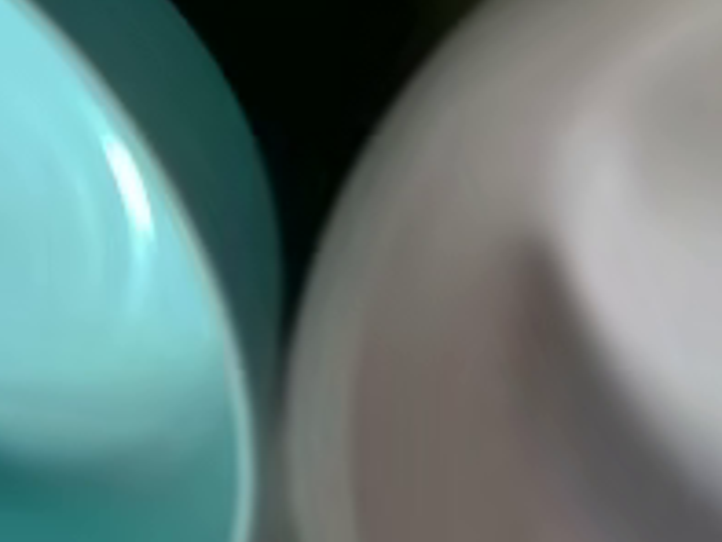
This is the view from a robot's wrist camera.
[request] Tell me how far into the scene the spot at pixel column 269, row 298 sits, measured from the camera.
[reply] 14.9 centimetres
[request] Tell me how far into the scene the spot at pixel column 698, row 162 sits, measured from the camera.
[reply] 14.2 centimetres
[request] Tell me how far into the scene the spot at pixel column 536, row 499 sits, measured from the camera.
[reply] 16.9 centimetres
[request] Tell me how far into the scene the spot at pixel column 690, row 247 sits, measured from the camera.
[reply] 14.7 centimetres
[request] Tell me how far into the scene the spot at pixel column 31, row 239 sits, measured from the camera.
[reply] 16.9 centimetres
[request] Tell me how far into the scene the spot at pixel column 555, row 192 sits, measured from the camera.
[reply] 14.8 centimetres
